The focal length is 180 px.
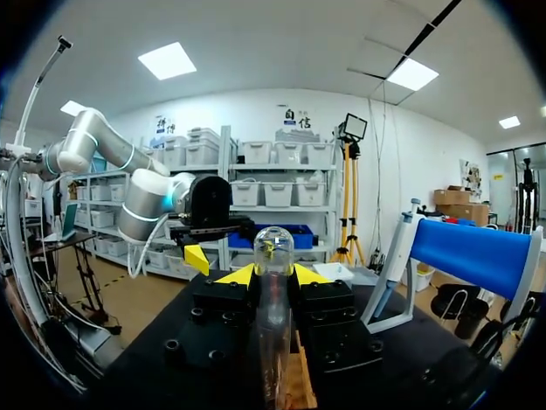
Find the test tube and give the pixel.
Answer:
[273,258]

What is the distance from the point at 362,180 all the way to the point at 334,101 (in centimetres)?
123.0

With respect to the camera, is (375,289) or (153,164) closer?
(375,289)

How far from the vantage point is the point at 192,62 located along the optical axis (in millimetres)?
1570

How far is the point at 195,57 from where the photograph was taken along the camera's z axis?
149.1cm

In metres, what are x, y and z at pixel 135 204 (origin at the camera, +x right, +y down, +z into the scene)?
(-0.294, 0.001, 0.315)

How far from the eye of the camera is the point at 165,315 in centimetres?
35.3

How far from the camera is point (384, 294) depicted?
0.834 ft

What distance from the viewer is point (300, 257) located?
7.292ft

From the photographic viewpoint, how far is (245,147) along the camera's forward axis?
5.862 feet

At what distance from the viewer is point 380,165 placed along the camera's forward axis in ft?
7.63

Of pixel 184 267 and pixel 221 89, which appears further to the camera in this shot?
pixel 221 89

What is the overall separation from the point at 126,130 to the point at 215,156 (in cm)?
217.2

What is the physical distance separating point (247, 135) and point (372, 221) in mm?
2108

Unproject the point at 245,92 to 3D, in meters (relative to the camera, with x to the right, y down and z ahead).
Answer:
(-0.417, -1.650, 2.323)

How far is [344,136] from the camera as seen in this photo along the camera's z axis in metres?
1.55

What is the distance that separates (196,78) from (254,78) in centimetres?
81.0
